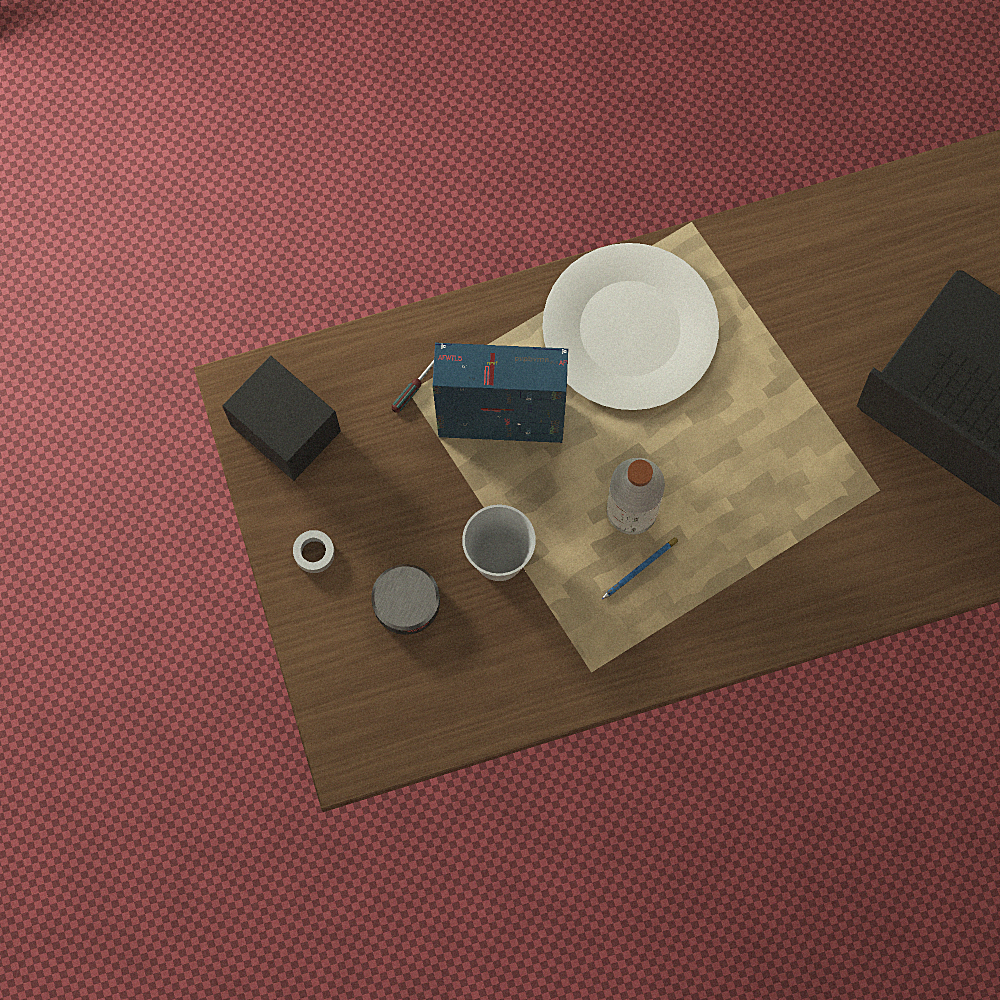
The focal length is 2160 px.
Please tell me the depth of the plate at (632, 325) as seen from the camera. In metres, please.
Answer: The camera is 2.81 m from the plate at (632, 325).
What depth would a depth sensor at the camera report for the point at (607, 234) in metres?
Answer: Roughly 3.58 m from the viewpoint.
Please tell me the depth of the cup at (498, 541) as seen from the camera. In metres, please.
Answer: 2.74 m, roughly.
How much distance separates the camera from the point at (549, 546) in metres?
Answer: It's 2.74 m away.
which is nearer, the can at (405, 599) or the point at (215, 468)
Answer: The can at (405, 599) is nearer.
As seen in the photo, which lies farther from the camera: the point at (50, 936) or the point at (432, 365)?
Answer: It's the point at (50, 936).
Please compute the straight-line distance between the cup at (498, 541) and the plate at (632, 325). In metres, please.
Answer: Close to 0.34 m.
